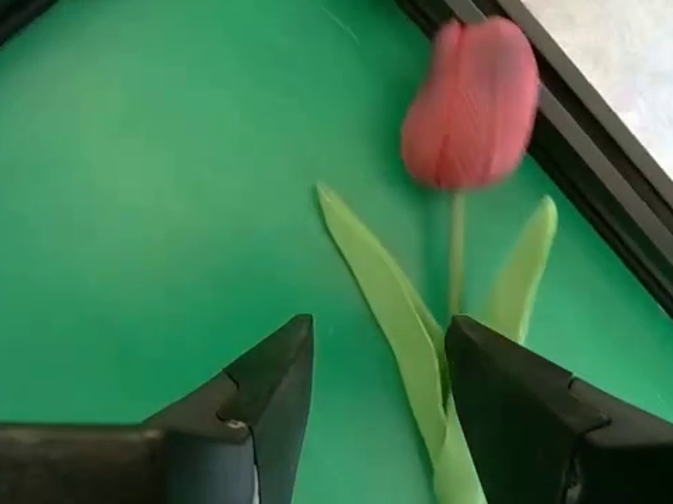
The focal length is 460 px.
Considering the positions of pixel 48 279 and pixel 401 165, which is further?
pixel 401 165

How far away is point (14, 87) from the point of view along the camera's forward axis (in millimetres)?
121

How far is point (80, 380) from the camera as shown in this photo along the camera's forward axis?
0.122m

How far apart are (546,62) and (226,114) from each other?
9.9cm

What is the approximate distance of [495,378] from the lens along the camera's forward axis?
7.3 centimetres

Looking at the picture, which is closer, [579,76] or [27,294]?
[27,294]

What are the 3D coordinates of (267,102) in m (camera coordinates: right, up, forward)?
(-0.021, 0.045, 0.136)

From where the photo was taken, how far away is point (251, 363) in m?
0.077

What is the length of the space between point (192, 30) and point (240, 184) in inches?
1.86

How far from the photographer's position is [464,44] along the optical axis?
0.123m

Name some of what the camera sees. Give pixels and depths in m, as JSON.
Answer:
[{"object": "pinkish-red tulip", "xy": [468, 105], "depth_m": 0.121}]

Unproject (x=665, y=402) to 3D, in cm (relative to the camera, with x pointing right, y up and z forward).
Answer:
(11.6, -5.3, 16.1)

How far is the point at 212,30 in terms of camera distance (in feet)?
0.437

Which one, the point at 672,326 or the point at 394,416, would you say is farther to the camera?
the point at 672,326

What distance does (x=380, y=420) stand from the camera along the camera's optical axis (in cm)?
13.9

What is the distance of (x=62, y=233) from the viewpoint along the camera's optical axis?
12.3 cm

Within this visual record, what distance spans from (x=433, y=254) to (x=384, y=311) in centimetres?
2.5
